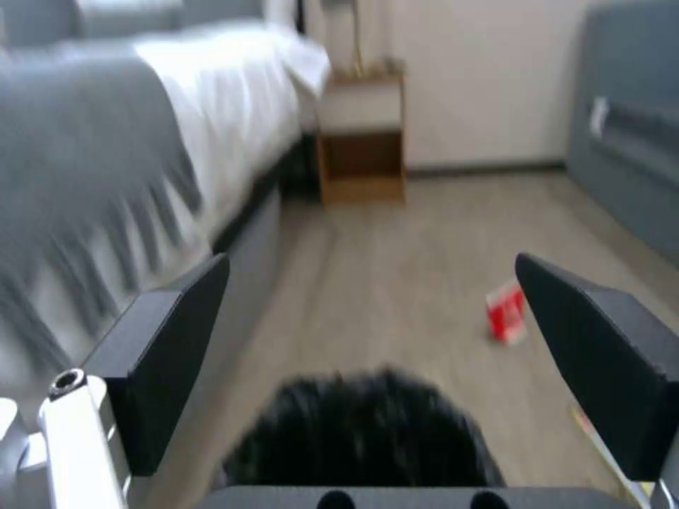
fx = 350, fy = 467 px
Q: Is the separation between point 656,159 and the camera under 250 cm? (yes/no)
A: yes
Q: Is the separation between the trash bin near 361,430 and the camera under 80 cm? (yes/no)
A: yes
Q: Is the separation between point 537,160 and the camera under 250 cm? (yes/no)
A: yes
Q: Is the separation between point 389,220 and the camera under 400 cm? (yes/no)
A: yes
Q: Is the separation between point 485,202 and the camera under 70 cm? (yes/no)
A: no
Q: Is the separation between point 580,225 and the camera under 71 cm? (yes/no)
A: no
